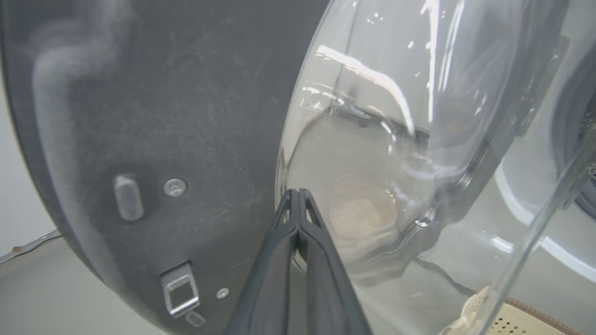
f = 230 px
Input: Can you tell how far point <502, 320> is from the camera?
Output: 37.5 cm
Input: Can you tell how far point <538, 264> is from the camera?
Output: 34.8 cm
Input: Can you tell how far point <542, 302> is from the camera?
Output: 35.5 cm
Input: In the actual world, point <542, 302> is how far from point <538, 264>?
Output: 7.4 cm
